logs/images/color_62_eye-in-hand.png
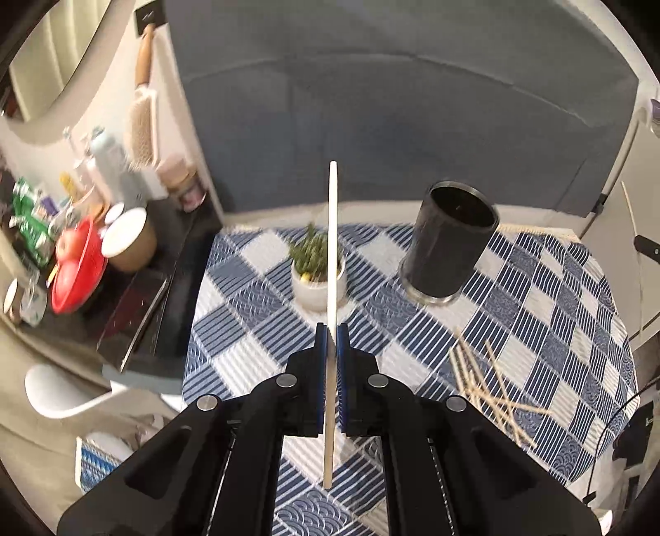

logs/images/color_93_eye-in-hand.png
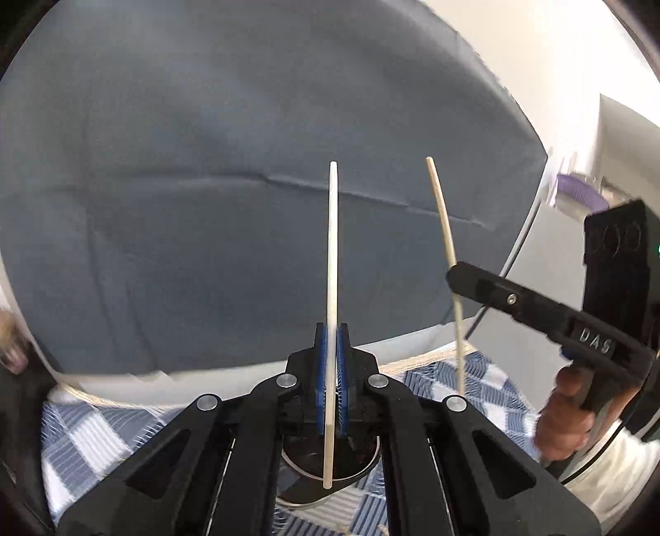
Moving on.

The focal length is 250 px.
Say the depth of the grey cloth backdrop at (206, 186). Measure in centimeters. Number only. 21.6
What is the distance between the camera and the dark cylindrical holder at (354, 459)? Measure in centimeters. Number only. 17.7
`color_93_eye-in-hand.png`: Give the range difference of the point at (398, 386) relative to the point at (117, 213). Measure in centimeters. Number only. -10.9
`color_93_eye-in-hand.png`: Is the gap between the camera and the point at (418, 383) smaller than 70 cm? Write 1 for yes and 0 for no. 1
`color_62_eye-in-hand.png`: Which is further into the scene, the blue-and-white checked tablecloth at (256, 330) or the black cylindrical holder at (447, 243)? blue-and-white checked tablecloth
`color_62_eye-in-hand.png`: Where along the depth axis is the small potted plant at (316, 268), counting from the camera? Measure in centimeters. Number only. 32.5
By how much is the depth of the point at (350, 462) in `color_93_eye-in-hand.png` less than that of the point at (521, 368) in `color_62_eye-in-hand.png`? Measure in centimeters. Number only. 12.6
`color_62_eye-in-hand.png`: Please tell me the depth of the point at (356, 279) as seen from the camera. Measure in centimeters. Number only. 40.8
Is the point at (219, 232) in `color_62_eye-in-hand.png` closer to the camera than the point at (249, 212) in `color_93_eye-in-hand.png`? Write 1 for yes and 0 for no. 0
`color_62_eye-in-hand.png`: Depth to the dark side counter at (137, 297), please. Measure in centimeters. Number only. 30.6
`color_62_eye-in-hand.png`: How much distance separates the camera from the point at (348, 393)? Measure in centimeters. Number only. 7.3
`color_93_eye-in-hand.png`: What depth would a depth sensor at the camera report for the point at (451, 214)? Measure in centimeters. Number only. 41.4
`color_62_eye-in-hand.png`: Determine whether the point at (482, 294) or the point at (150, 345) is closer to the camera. point at (150, 345)
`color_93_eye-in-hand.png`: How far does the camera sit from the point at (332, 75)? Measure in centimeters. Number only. 20.7
